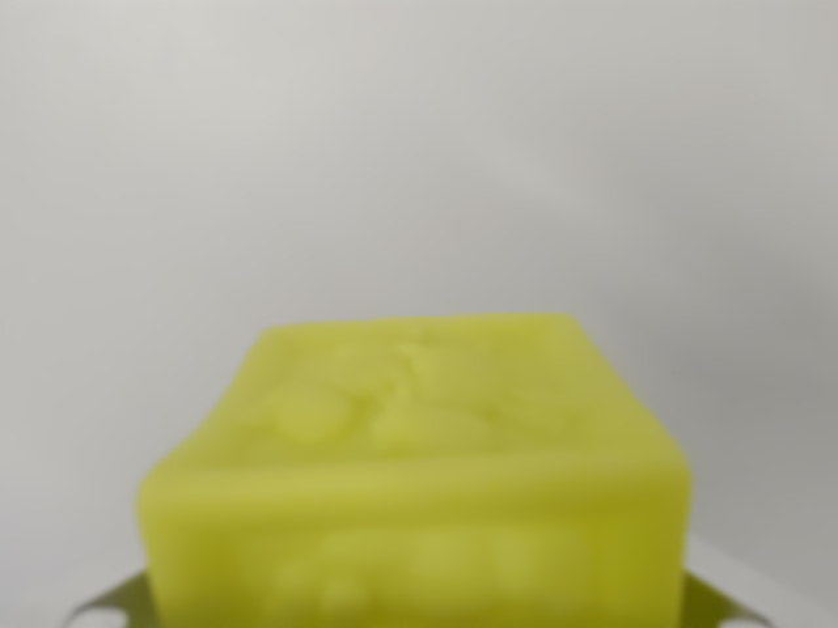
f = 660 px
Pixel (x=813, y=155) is 0mm above the tabletop.
